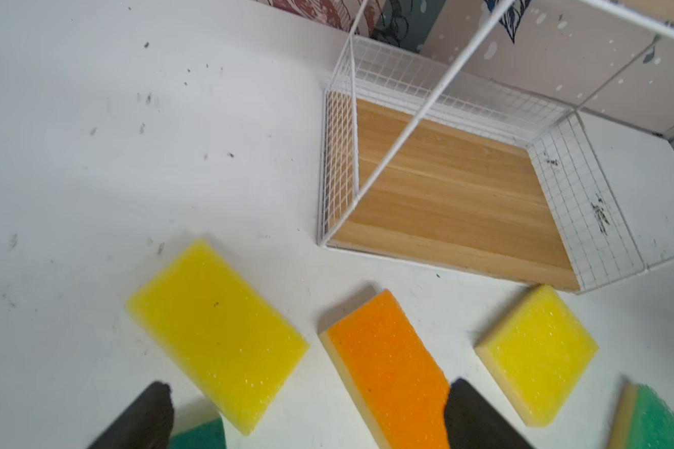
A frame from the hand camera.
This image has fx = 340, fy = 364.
If the yellow sponge at (215,332) is to end up where the orange sponge at (391,388) is now, must it go right or left in the camera view?
right
If the two objects switched spots, which would shift right in the camera's view, the orange sponge at (391,388) or the yellow sponge at (215,332)?
the yellow sponge
